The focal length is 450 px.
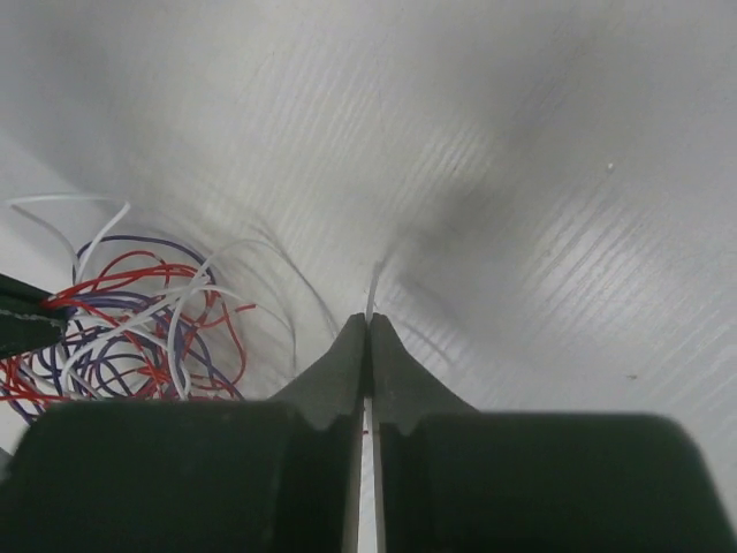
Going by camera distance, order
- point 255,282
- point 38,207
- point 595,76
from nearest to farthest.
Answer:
point 595,76, point 255,282, point 38,207

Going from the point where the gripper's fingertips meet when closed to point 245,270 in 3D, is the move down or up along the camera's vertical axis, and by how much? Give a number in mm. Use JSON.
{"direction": "up", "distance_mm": 23}

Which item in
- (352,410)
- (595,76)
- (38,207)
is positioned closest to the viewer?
(352,410)

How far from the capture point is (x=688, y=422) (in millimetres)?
163

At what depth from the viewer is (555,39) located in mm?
145

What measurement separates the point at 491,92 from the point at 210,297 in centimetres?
14.5

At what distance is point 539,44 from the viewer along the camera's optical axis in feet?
0.480

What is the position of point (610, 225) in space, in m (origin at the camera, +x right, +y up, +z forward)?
(0.083, 0.020, 0.154)

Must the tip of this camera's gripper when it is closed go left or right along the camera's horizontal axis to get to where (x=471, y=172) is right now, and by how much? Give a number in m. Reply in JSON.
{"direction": "right", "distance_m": 0.038}

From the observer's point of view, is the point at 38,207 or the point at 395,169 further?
the point at 38,207

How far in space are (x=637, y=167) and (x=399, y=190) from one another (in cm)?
8.1

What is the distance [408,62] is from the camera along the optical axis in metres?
0.158

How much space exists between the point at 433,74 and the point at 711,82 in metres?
0.086

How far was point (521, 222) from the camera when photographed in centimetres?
16.1

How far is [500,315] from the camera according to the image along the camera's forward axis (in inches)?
6.76

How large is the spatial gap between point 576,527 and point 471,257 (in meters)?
0.145

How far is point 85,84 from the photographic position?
19.5 cm

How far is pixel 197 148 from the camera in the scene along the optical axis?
0.617 feet

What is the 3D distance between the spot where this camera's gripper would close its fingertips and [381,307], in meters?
0.036

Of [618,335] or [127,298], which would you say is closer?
[618,335]

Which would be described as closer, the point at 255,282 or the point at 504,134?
the point at 504,134

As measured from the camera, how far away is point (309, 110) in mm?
172

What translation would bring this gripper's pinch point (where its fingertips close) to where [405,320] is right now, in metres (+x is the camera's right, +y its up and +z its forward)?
(0.016, 0.002, 0.033)

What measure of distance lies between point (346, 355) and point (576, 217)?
100 millimetres

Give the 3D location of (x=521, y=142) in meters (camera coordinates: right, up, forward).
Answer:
(0.052, 0.048, 0.155)

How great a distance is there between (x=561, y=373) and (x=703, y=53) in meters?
0.114

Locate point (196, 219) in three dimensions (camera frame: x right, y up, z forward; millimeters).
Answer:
(-76, 28, 197)
